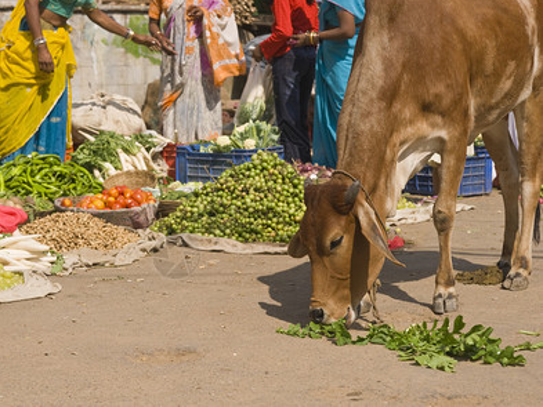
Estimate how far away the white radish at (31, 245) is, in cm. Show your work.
Opposite edges: (14, 244), (49, 250)
Actual span ≈ 26.9 cm
Span in the image = √((49 − 14)² + (250 − 244)²) = 36 px
Focal length ≈ 970 px
Depth = focal length × actual span / span in the image = 970 × 26.9 / 36 = 724.8 cm
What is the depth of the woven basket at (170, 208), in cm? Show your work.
Opposite edges: (158, 203), (181, 203)
Actual span ≈ 21.6 cm
Span in the image = 181 − 158 = 23 px
Depth = focal length × actual span / span in the image = 970 × 21.6 / 23 = 911.0 cm
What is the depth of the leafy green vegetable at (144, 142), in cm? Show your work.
Opposite edges: (136, 134), (153, 148)
Actual span ≈ 26.3 cm
Span in the image = √((153 − 136)² + (148 − 134)²) = 22 px
Depth = focal length × actual span / span in the image = 970 × 26.3 / 22 = 1159.6 cm
